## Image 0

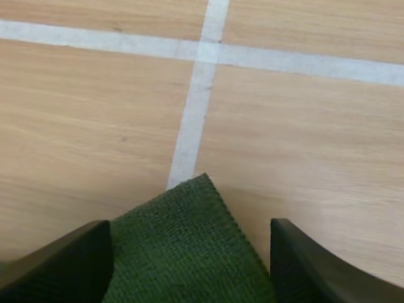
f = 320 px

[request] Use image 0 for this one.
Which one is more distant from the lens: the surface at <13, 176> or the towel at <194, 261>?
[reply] the surface at <13, 176>
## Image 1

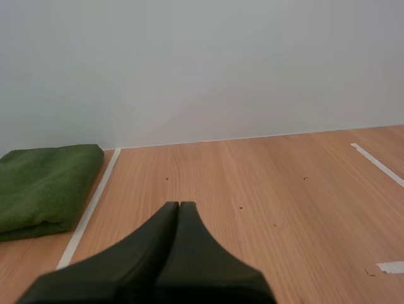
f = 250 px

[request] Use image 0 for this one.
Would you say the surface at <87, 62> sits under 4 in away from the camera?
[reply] no
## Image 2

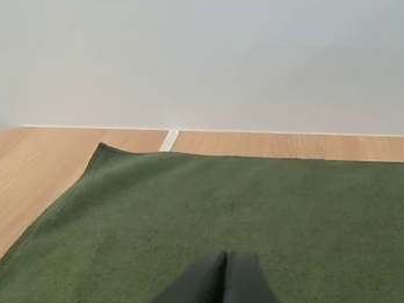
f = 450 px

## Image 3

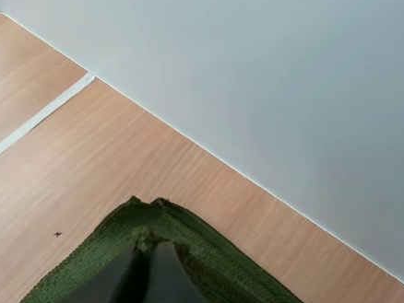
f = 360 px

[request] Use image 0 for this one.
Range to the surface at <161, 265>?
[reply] roughly 4.7 in
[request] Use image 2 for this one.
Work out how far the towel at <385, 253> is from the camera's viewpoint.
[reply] roughly 12.0 in
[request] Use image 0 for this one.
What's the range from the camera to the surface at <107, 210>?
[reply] roughly 6.4 in
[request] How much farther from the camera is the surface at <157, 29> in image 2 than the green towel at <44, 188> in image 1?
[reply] 5.4 in
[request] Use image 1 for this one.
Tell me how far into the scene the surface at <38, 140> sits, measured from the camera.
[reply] roughly 18.5 in
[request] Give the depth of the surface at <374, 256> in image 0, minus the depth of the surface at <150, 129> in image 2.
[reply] -15.2 in
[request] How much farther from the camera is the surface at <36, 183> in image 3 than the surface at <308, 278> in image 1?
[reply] 1.5 in
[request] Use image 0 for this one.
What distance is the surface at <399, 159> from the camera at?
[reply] roughly 5.7 in
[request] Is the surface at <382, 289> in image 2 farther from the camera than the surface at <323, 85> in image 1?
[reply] no
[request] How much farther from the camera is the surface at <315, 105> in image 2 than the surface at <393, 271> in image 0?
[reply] 13.0 in
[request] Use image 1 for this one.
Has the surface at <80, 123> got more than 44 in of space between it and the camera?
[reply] no
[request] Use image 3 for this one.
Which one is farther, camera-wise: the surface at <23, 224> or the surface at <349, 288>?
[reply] the surface at <23, 224>
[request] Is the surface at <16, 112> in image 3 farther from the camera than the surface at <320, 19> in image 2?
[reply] no
